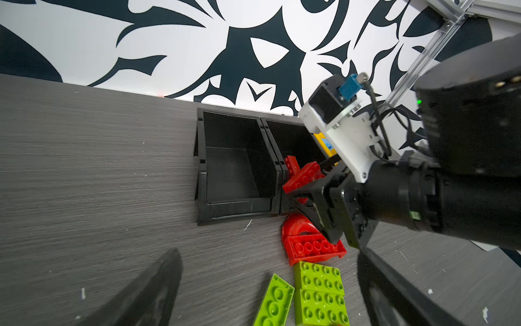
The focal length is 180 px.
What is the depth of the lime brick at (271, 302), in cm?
21.9
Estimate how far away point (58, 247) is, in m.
0.196
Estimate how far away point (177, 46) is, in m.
0.427
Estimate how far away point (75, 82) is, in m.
0.404
